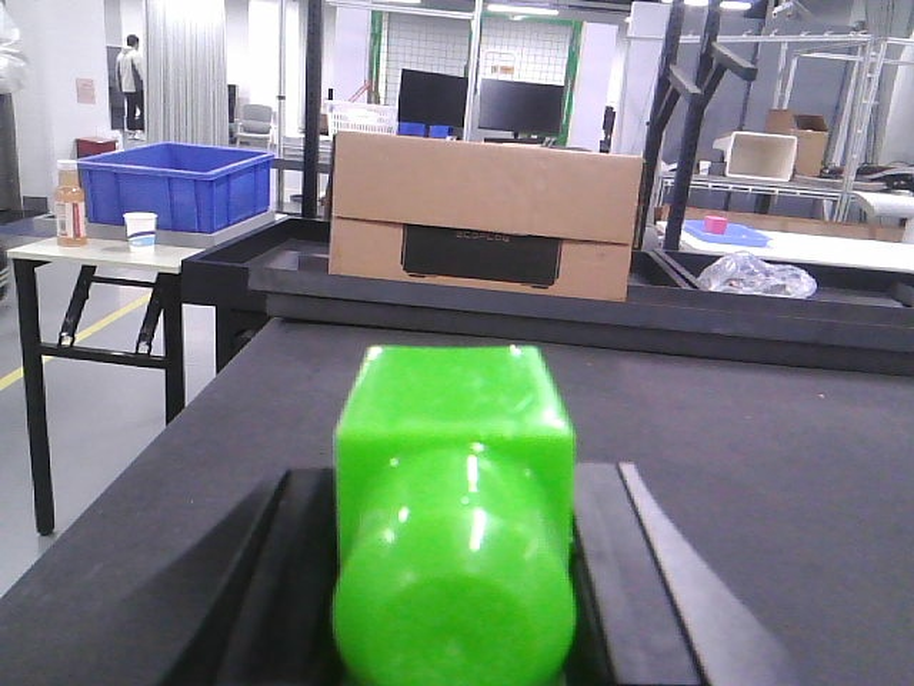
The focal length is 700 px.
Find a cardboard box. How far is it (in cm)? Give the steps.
Location: (487, 200)
Opposite edges: (331, 199), (633, 229)
Apparent size = sqrt((633 - 331)^2 + (229 - 199)^2) = 303 px
True size ≈ 44.3 cm
Distance = focal length * true size / apparent size = 700 * 44.3 / 303 = 102.3 cm
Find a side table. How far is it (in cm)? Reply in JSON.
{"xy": [84, 256], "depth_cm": 144.8}
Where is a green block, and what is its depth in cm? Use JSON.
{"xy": [454, 429], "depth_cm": 9.0}
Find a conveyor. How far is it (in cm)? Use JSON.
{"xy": [800, 429], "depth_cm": 84.6}
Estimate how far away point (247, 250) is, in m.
1.614
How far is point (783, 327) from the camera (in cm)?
102.6
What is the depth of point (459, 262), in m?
1.044
